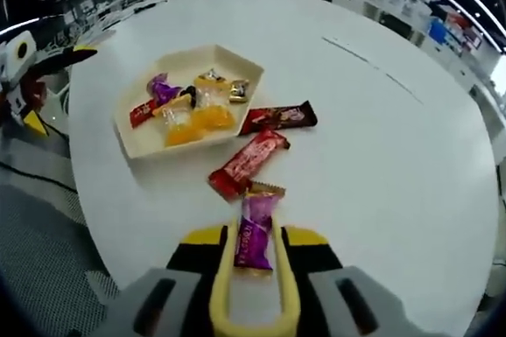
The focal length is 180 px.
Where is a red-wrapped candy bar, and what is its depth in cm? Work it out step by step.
Position in the image: (228, 180)
Opposite edges: (217, 191), (282, 136)
Span in the image = √((282 - 217)² + (191 - 136)²) = 85 px
Physical span ≈ 8.8 cm
Distance = focal length × physical span / span in the image = 180 × 8.8 / 85 = 18.6 cm
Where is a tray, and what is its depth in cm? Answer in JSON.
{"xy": [143, 141], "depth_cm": 19.9}
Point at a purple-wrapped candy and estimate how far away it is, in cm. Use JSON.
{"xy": [158, 88], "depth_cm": 22.0}
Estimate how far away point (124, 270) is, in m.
0.120
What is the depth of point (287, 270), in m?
0.061
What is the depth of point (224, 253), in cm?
7.4
